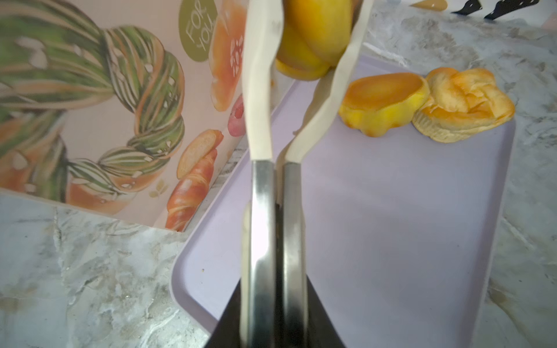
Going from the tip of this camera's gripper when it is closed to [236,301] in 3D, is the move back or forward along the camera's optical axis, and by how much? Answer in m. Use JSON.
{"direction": "back", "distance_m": 0.021}

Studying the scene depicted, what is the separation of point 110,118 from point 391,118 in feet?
0.777

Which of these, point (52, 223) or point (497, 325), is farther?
point (52, 223)

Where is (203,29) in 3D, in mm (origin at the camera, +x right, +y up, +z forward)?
(-49, 93, 135)

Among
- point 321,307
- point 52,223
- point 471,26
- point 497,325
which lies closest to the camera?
point 321,307

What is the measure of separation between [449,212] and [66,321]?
1.420 ft

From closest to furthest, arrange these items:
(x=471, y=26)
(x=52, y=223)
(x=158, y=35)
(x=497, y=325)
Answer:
(x=158, y=35)
(x=497, y=325)
(x=52, y=223)
(x=471, y=26)

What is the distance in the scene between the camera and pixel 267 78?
64mm

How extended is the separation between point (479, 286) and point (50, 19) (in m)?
0.336

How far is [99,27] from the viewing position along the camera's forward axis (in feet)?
0.285

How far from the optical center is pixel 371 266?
7.91 inches

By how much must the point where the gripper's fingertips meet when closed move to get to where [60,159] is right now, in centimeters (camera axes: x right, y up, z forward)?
(-10.6, 5.7, 0.3)

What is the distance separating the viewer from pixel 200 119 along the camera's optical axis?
172 mm

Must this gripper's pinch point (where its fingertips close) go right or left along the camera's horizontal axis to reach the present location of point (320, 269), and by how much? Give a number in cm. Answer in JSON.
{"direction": "right", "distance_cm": 5.0}

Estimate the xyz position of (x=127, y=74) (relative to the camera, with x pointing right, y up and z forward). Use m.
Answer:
(-0.079, 0.050, 0.105)

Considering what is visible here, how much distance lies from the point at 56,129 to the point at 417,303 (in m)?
0.290

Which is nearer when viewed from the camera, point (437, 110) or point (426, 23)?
point (437, 110)

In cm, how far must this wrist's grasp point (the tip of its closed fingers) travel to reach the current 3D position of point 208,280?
14.8

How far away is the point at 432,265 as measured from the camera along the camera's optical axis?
0.196m

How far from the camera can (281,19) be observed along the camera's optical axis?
61mm

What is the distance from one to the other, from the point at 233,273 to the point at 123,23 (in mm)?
208

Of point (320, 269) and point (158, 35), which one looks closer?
point (158, 35)

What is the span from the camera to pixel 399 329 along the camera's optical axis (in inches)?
7.11

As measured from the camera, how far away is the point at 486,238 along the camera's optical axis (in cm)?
19.8

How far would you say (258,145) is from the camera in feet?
0.215

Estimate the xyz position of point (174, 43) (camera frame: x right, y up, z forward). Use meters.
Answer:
(-0.062, 0.075, 0.121)

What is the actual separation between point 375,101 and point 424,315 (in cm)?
20.3
